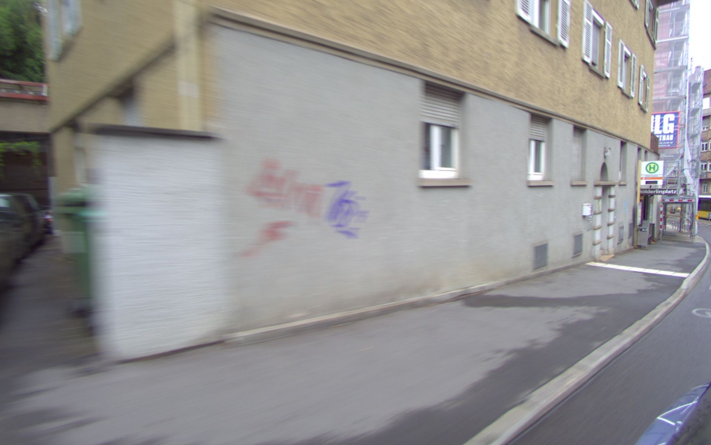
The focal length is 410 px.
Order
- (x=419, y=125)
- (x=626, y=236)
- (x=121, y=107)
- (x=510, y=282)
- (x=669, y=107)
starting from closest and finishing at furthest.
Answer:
(x=419, y=125)
(x=121, y=107)
(x=510, y=282)
(x=626, y=236)
(x=669, y=107)

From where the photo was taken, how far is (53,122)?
10.4 m

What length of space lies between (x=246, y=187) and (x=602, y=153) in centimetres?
1197

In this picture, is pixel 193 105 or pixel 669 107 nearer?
pixel 193 105

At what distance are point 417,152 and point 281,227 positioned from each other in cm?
245

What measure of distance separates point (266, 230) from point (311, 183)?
748 mm

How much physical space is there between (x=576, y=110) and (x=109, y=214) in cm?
1074

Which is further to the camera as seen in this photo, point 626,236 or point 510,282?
point 626,236

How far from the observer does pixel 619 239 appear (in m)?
14.5

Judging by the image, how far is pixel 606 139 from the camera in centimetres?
1269

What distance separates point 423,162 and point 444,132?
0.61m

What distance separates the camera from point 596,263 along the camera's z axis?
36.4 ft

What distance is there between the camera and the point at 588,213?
446 inches

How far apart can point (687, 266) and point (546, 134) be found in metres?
6.00

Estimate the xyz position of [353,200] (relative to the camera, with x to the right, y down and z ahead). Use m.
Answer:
(-0.03, -0.26, 5.00)

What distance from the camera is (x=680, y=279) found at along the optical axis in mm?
9388

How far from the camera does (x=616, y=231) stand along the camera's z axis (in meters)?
14.2

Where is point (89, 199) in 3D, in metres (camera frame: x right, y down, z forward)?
(-2.28, -0.19, 3.42)

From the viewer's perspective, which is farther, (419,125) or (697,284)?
(697,284)

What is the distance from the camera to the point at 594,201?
37.7 ft

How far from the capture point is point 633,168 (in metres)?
15.9

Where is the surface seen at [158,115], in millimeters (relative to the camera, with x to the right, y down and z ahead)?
(-2425, -1271, 4907)

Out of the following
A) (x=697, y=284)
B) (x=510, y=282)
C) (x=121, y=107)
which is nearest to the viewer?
(x=121, y=107)
